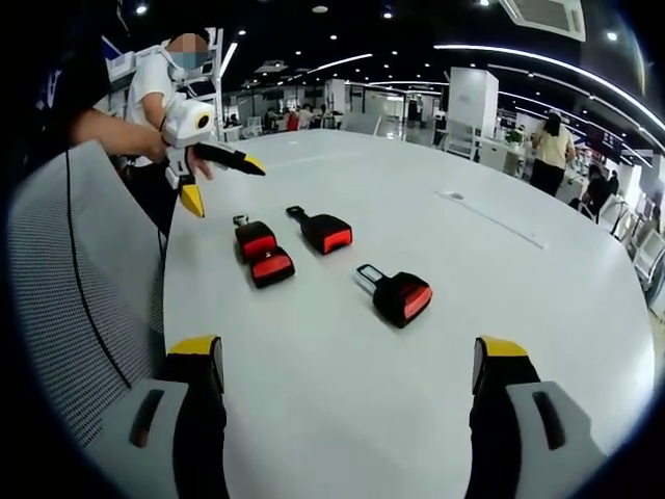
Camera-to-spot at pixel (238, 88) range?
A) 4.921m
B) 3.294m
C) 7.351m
A)
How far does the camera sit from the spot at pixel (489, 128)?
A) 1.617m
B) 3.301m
B)
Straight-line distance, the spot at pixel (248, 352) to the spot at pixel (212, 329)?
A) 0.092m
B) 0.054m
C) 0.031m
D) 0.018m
B)
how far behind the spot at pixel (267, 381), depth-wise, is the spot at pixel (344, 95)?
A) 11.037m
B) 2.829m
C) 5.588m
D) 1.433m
C)
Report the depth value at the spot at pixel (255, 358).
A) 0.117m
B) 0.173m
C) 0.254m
B)
